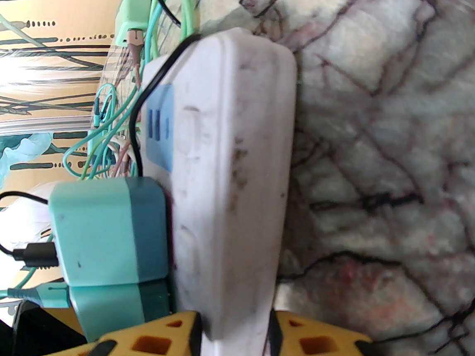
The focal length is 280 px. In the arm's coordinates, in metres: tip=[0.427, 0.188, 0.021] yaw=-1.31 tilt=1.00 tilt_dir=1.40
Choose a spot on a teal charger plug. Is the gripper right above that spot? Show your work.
Teal charger plug: at (135, 7)
Spot straight below the gripper: (245, 300)
Error right in the image ≈ -0.154 m
Error up in the image ≈ 0.167 m
Image right, in the arm's axes = (cos(yaw), sin(yaw)) = (cos(-1.31), sin(-1.31)) = (0.258, -0.966)
Image up, in the arm's axes = (-sin(yaw), cos(yaw)) = (0.966, 0.258)
Move = error right · image right + error up · image up = -0.154 · (0.258, -0.966) + 0.167 · (0.966, 0.258) = (0.122, 0.192) m
New position = tip + move = (0.427, 0.188) + (0.122, 0.192) = (0.549, 0.380) m
Length of the move = √(0.122² + 0.192²) = 0.227 m
Lined up (within 0.02 m)? 0.227 ≥ 0.02, so no
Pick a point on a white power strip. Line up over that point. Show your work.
White power strip: at (218, 121)
Spot straight below the gripper: (245, 300)
Error right in the image ≈ 0.003 m
Error up in the image ≈ 0.060 m
Image right, in the arm's axes = (cos(yaw), sin(yaw)) = (cos(-1.31), sin(-1.31)) = (0.258, -0.966)
Image up, in the arm's axes = (-sin(yaw), cos(yaw)) = (0.966, 0.258)
Move = error right · image right + error up · image up = 0.003 · (0.258, -0.966) + 0.060 · (0.966, 0.258) = (0.059, 0.013) m
New position = tip + move = (0.427, 0.188) + (0.059, 0.013) = (0.486, 0.201) m
Length of the move = √(0.059² + 0.013²) = 0.060 m
Lined up before the move (within 0.02 m)? 0.060 ≥ 0.02, so no
